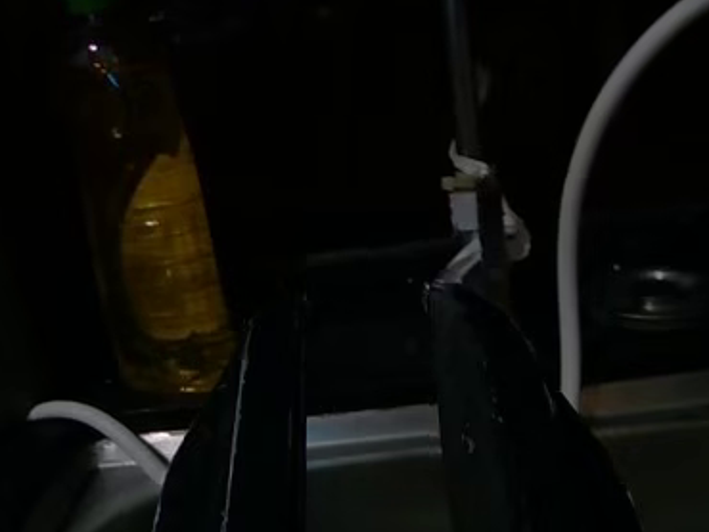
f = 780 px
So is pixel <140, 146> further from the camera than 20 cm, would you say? Yes
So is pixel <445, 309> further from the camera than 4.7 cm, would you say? Yes
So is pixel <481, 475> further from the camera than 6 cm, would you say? Yes
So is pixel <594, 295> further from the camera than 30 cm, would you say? Yes
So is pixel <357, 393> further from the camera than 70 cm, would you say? No
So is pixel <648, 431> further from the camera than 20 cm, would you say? Yes
